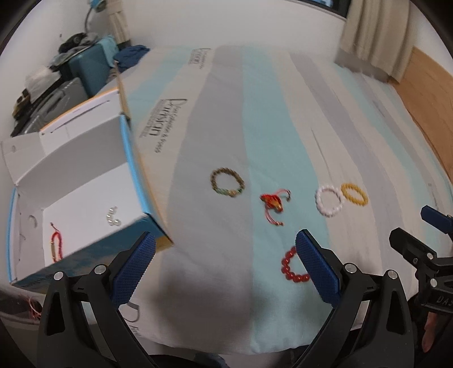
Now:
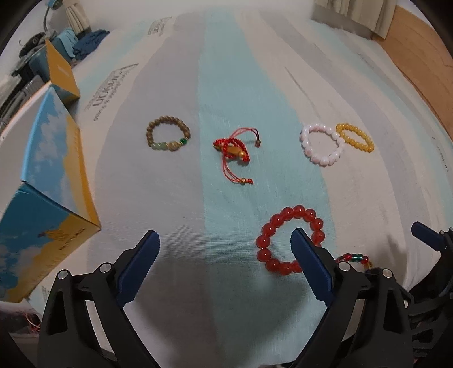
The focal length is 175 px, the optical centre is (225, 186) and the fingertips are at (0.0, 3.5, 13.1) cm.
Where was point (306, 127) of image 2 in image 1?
[320, 188]
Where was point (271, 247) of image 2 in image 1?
[291, 265]
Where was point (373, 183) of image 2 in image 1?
[361, 229]
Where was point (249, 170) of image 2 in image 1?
[282, 216]
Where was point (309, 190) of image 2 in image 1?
[317, 233]
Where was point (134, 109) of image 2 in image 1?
[196, 153]
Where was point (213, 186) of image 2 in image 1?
[259, 225]
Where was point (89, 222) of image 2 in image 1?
[170, 240]
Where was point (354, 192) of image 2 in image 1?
[346, 235]
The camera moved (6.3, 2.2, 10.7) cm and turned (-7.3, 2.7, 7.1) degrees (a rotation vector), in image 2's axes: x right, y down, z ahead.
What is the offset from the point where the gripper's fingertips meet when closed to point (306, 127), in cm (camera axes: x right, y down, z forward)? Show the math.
Same point in image 1: (320, 188)
Lens distortion: too large to triangulate
Estimated depth ≈ 21.5 cm
Right of the camera ≈ 11.3 cm
Down from the camera ≈ -8.2 cm
From the fingertips = (right, down, depth) − fingertips = (11.3, -8.2, 21.5) − (0.0, 3.5, 13.1) = (11.3, -11.7, 8.4) cm
Between the fingers? no
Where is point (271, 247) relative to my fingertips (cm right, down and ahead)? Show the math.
Same point in image 1: (291, 265)
Lens distortion: too large to triangulate
Estimated depth ≈ 16.2 cm
Right of the camera ≈ 4.6 cm
Down from the camera ≈ 6.1 cm
From the fingertips = (right, down, depth) − fingertips = (4.6, 6.1, 16.2) − (0.0, 3.5, 13.1) = (4.6, 2.6, 3.1) cm
Between the fingers? no
